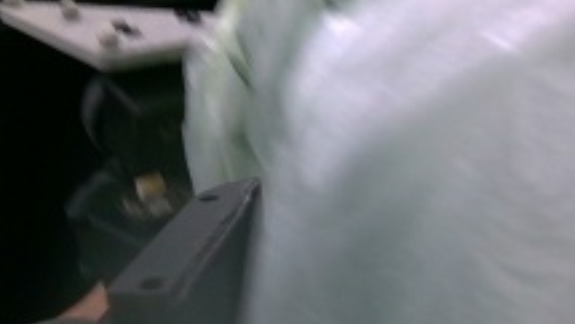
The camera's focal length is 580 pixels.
Input: Estimate the distance from the camera to the spot at pixel x=28, y=236.
(A) 51.2 in
(B) 105.2 in
Output: (A)
Input: Do you think the spot at pixel x=4, y=236 or the spot at pixel x=161, y=44 is closer to the camera?
(A) the spot at pixel x=4, y=236
(B) the spot at pixel x=161, y=44
Output: (B)
Input: What's the camera depth reading for the spot at pixel x=52, y=178?
(A) 30.3 in
(B) 18.1 in
(C) 50.8 in
Output: (C)
Input: Give the depth of the spot at pixel x=148, y=226 relative to the camera.
(A) 48.5 in
(B) 26.0 in
(C) 13.9 in
(D) 7.5 in
Output: (D)
